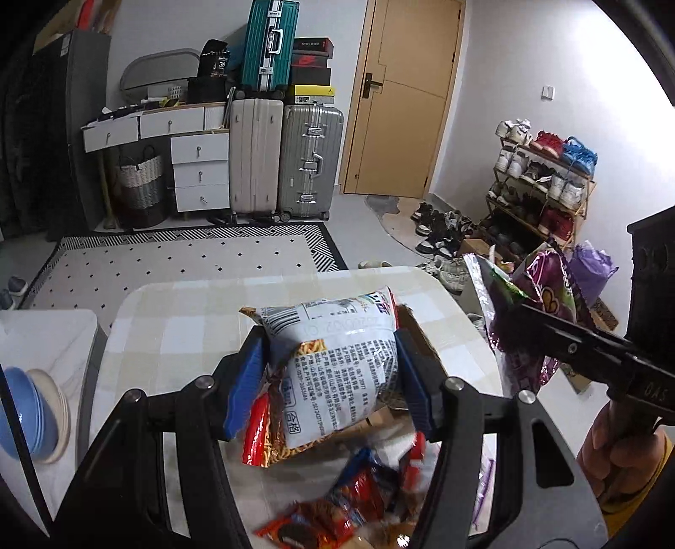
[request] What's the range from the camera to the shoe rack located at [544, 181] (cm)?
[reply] about 134.6cm
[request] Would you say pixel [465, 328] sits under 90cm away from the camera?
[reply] yes
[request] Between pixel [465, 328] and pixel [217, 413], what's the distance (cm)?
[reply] about 60.5cm
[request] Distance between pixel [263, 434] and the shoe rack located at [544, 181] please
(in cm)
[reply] about 213.1cm
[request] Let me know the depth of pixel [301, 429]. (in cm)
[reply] about 8.3cm
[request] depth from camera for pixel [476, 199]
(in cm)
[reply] about 253.0cm
